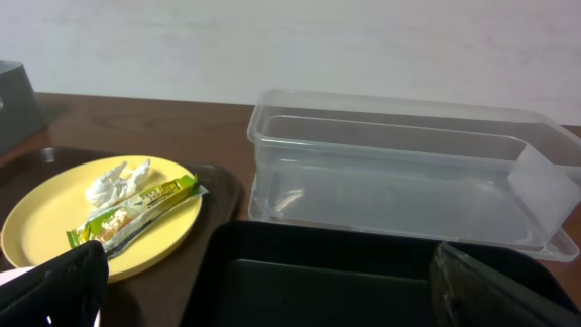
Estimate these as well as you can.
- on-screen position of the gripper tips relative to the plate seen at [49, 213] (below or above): Below.
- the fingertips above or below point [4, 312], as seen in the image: Above.
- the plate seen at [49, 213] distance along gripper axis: 211mm.
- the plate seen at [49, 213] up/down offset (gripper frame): Down by 130mm.
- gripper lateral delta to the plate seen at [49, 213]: Left by 226mm.
